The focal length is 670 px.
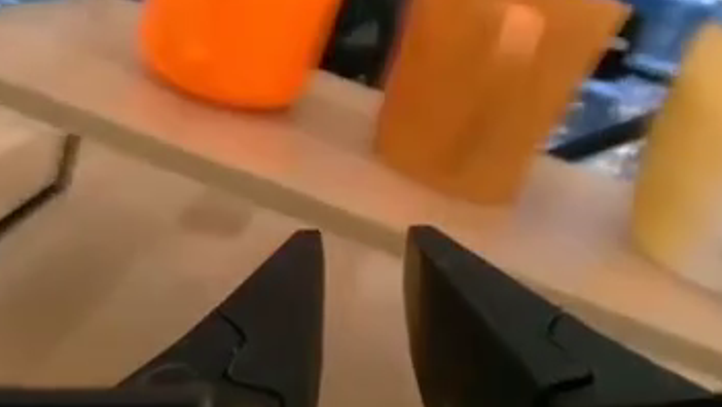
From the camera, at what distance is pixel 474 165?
0.283m

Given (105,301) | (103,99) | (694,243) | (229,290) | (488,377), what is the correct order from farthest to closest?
(229,290), (105,301), (694,243), (103,99), (488,377)

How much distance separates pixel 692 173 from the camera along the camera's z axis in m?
0.286

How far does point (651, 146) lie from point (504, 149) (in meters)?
0.075

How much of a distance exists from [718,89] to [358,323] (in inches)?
10.36

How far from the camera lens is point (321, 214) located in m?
0.240

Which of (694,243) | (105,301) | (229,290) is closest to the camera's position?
(694,243)

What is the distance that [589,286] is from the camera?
0.262 m

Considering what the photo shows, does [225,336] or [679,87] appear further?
[679,87]

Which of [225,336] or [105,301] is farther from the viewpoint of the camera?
[105,301]

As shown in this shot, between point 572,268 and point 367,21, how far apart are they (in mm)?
592

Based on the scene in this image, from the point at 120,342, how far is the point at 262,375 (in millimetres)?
313

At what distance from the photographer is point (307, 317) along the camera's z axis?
0.077 meters

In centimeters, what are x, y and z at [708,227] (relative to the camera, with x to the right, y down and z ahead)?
(14.0, 0.9, 28.7)

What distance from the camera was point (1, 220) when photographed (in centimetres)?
39.7

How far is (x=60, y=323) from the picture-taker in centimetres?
34.1

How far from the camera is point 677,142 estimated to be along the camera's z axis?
11.47 inches

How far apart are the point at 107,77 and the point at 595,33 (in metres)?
0.197

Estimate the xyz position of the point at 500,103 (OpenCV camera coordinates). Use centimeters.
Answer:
(5.5, -4.0, 27.0)

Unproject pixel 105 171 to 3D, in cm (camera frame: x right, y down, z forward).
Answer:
(-20.2, -2.5, 50.8)

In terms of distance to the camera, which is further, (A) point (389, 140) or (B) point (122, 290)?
(B) point (122, 290)

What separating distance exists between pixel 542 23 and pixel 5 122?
17.34 inches

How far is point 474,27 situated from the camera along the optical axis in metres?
0.263
